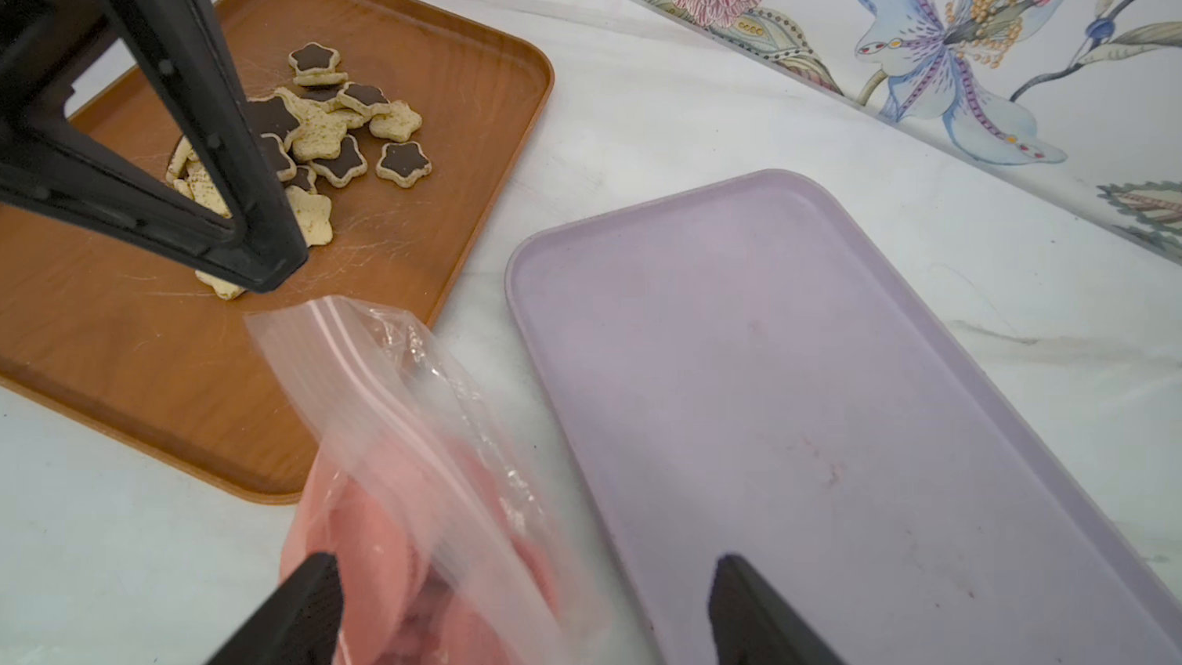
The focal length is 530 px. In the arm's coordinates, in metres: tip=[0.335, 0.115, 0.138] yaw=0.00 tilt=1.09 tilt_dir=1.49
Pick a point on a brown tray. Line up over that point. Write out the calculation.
Brown tray: at (96, 327)
Where the gripper would land: (477, 645)
Error right in the image ≈ -0.176 m
Error up in the image ≈ 0.109 m
Image right, in the arm's axes = (cos(yaw), sin(yaw)) = (cos(0.00), sin(0.00)) = (1.000, 0.000)
Image up, in the arm's axes = (-sin(yaw), cos(yaw)) = (0.000, 1.000)
Move = error right × image right + error up × image up = -0.176 × (1.000, 0.000) + 0.109 × (0.000, 1.000) = (-0.176, 0.109) m
New position = tip + move = (0.335, 0.115) + (-0.176, 0.109) = (0.159, 0.224) m
Length of the move = √((-0.176)² + 0.109²) = 0.207 m
Already lined up (within 0.02 m)? 0.207 ≥ 0.02, so no
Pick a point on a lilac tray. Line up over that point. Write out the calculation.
Lilac tray: at (786, 422)
Where the gripper would land: (477, 645)
Error right in the image ≈ 0.146 m
Error up in the image ≈ 0.089 m
Image right, in the arm's axes = (cos(yaw), sin(yaw)) = (cos(0.00), sin(0.00)) = (1.000, 0.000)
Image up, in the arm's axes = (-sin(yaw), cos(yaw)) = (0.000, 1.000)
Move = error right × image right + error up × image up = 0.146 × (1.000, 0.000) + 0.089 × (0.000, 1.000) = (0.146, 0.089) m
New position = tip + move = (0.335, 0.115) + (0.146, 0.089) = (0.481, 0.204) m
Length of the move = √(0.146² + 0.089²) = 0.171 m
Already lined up (within 0.02 m)? 0.171 ≥ 0.02, so no
